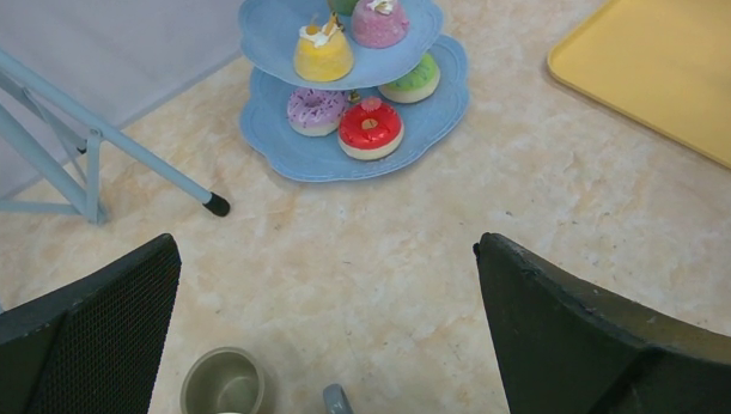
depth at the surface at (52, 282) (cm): 52.9
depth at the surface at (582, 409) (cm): 9.4
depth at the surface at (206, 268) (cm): 50.9
